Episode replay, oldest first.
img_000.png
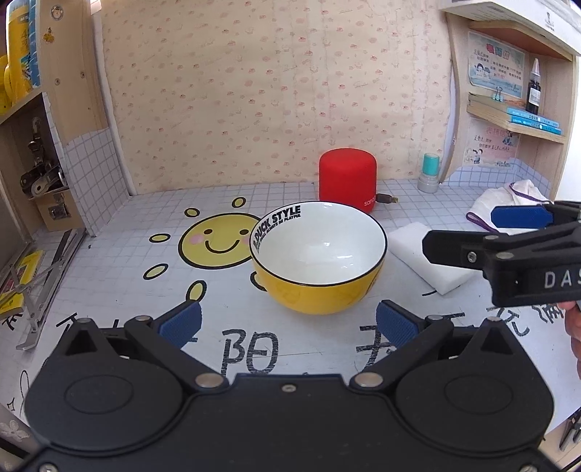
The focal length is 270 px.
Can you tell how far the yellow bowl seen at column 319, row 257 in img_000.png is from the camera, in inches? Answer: 10.7 in
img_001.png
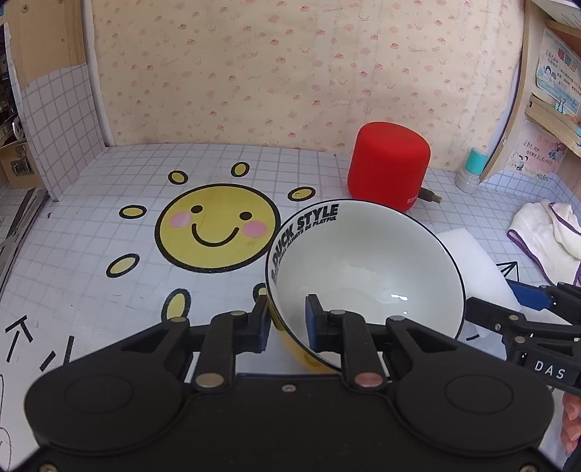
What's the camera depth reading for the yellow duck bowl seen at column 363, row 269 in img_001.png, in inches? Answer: 7.4 in
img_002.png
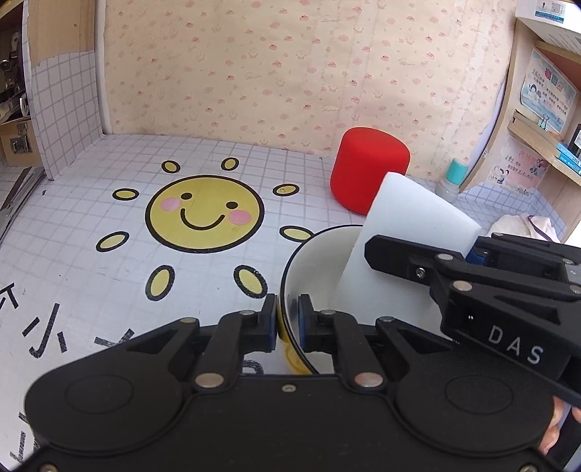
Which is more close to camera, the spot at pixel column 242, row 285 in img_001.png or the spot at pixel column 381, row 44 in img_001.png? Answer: the spot at pixel column 242, row 285 in img_001.png
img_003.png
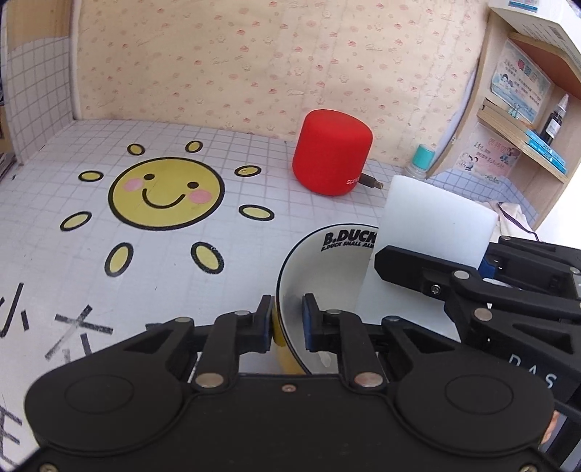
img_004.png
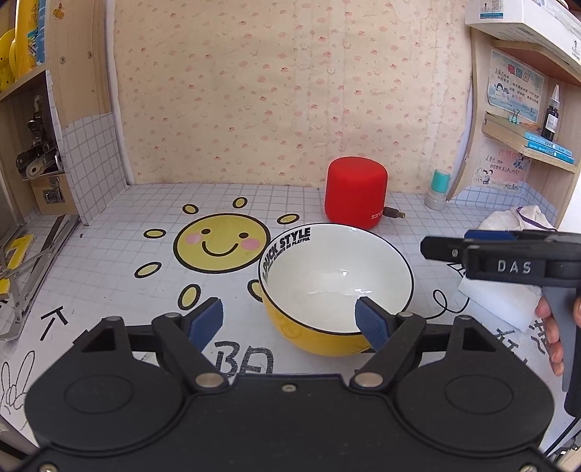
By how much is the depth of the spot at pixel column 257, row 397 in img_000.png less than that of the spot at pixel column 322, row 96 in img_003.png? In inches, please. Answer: 11.2 in
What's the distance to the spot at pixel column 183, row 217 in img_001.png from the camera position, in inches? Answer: 9.8 in
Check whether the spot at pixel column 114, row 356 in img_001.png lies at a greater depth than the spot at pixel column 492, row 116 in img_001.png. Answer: nope
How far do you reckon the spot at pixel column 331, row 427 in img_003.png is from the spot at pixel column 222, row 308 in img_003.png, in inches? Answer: 5.7 in
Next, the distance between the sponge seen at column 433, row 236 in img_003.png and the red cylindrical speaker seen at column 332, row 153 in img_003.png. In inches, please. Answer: 6.4 in
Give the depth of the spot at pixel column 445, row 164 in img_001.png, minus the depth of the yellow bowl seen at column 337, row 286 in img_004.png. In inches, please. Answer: 4.5 in
